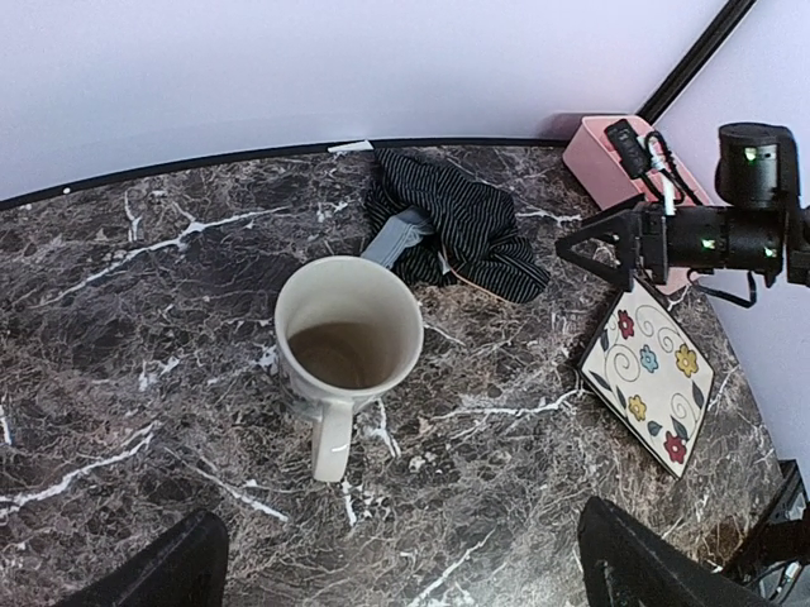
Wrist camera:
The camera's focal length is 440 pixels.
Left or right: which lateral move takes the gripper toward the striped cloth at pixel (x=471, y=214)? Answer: right
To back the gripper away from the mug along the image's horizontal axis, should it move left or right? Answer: right
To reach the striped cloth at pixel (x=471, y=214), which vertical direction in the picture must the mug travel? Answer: up
